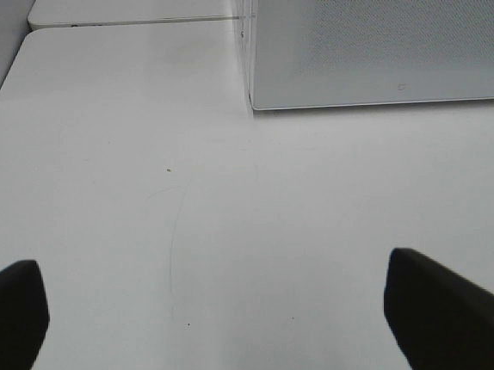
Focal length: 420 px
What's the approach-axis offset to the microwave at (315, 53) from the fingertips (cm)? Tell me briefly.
Approx. 39.9 centimetres.

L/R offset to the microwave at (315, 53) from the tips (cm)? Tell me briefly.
Maybe 11.7 centimetres to the right.

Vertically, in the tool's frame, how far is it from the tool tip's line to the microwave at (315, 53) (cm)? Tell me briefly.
Just 4.3 centimetres up.

